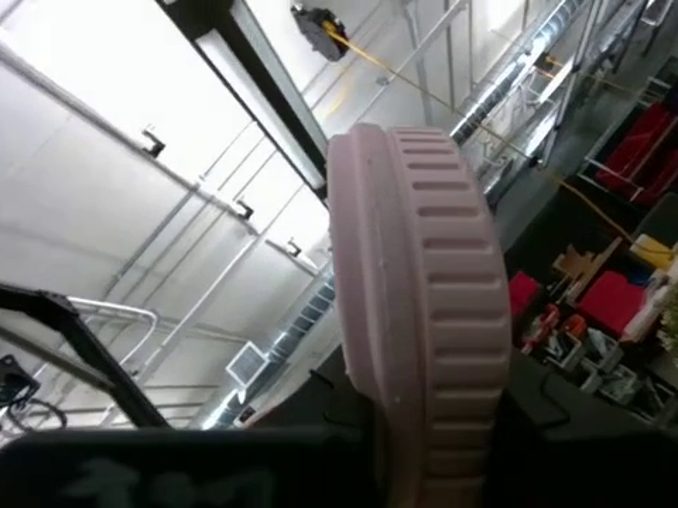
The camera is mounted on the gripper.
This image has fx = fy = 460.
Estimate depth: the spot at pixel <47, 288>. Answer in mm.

2350 mm

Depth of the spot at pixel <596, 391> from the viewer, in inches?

77.3 in

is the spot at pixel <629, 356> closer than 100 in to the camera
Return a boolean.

True

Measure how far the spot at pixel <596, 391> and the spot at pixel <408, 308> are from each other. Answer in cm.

230.2 cm

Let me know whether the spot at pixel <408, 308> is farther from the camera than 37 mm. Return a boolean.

True

